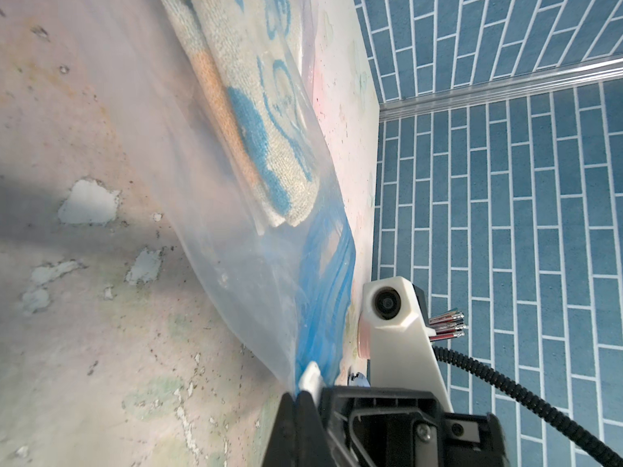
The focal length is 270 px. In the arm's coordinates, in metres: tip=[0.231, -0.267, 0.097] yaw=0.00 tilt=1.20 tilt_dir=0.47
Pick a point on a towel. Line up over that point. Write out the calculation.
Towel: at (236, 20)
Going straight down, the gripper lands at: (133, 352)
Offset right in the picture ≈ 0.051 m
Offset up in the picture ≈ 0.169 m
Picture right, in the arm's axes = (cos(yaw), sin(yaw)) = (cos(0.00), sin(0.00)) = (1.000, 0.000)
Picture up, in the arm's axes = (-sin(yaw), cos(yaw)) = (0.000, 1.000)
Move = offset right * picture right + offset up * picture up = 0.051 * (1.000, 0.000) + 0.169 * (0.000, 1.000) = (0.051, 0.169) m
Goal = tip + move = (0.231, -0.267) + (0.051, 0.169) = (0.282, -0.098) m
Length of the move = sqrt(0.051^2 + 0.169^2) = 0.177 m
Lined up before moving (within 0.02 m)? 0.177 >= 0.02, so no
